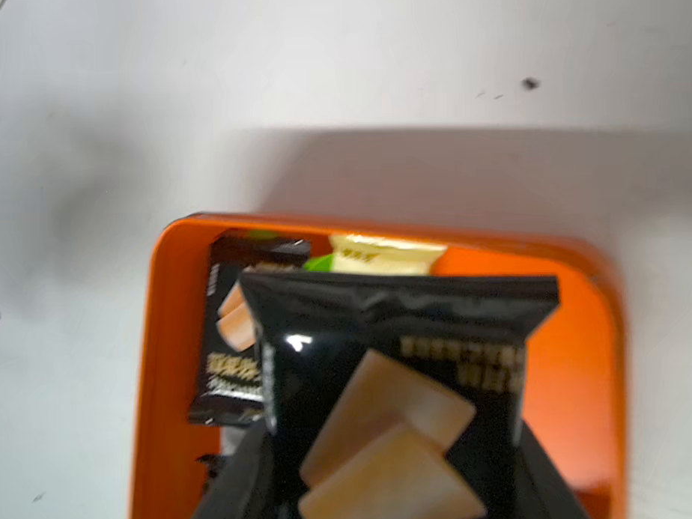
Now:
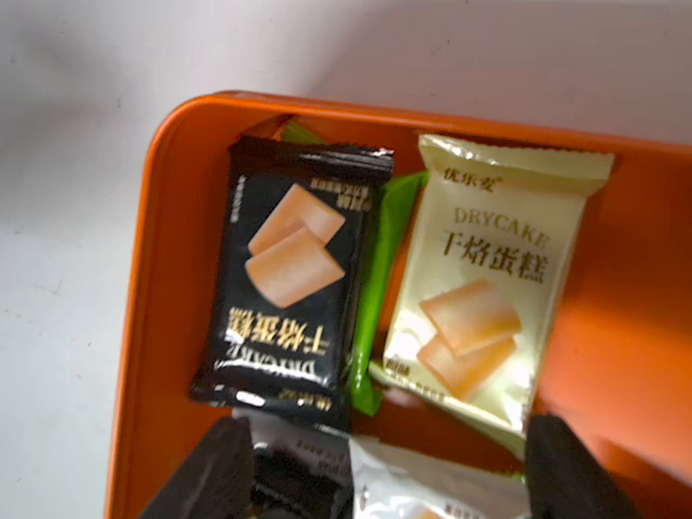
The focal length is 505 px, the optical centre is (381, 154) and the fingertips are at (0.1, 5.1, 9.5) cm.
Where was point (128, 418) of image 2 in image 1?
[143, 446]
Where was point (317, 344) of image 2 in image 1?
[262, 374]
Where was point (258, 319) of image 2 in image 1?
[227, 360]
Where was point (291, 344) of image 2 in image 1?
[247, 376]
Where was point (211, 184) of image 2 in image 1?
[196, 271]
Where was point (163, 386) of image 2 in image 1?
[169, 417]
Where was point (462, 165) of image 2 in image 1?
[354, 246]
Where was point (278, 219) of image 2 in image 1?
[238, 291]
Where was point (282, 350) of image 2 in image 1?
[242, 380]
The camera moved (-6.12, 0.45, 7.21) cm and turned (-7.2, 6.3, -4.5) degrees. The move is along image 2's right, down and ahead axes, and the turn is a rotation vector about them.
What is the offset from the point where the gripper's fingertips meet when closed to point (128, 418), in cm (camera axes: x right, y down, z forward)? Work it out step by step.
Match in image 1: (143, 446)
Lens distortion: small, but non-square pixels can throw off triangulation
Depth: about 13.4 cm
Right of the camera: about -6.7 cm
Down from the camera: about 6.6 cm
From the fingertips = (right, down, depth) - fingertips = (-6.7, 6.6, 13.4) - (0.1, 5.1, 9.5) = (-6.8, 1.5, 3.9) cm
Would the fingertips close on that exact spot? no
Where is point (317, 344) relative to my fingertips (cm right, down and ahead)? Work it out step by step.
Match in image 1: (262, 374)
Lens distortion: small
With the camera's turn undone = (262, 374) rotated by (7.2, -6.3, 4.5) degrees = (194, 296)
Shift in x = 194 - 317 = -123 px
Pixels from centre = 194 - 381 = -187 px
Depth = (focal length * move right - pixels from centre * move ahead) / shift = (505 * (-6.12) - (-187) * 7.21) / (-123) = (-3090.6 - (-1348.27)) / (-123) = -1742.33 / (-123) = 14.2 cm
Right of the camera: about -1.8 cm
Down from the camera: about 4.9 cm
From the fingertips = (right, down, depth) - fingertips = (-1.8, 4.9, 14.2) - (0.1, 5.1, 9.5) = (-1.9, -0.2, 4.7) cm
Would the fingertips close on that exact spot? no
